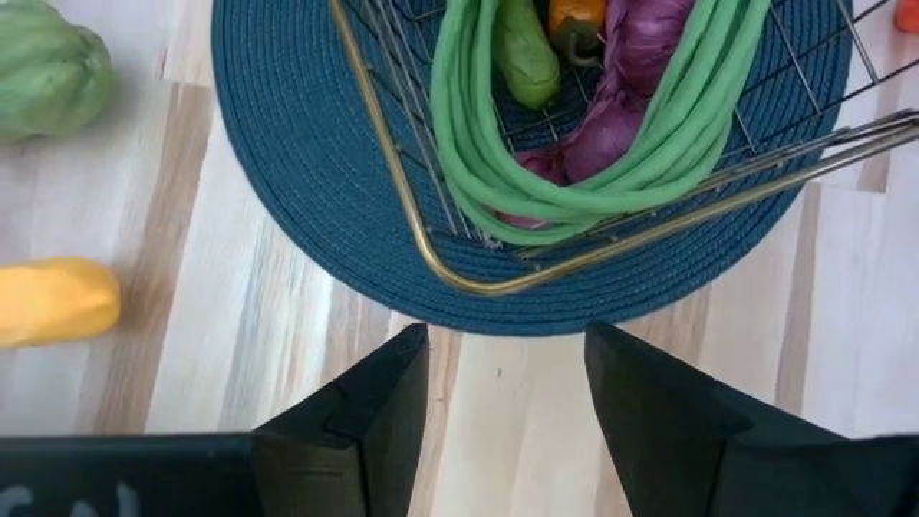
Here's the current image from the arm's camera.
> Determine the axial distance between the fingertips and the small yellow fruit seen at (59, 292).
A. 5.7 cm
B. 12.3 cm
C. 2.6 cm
B.
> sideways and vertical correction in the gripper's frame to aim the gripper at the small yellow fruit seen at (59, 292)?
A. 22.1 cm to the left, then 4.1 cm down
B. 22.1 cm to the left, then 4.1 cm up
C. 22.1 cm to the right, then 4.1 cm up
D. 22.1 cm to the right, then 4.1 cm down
A.
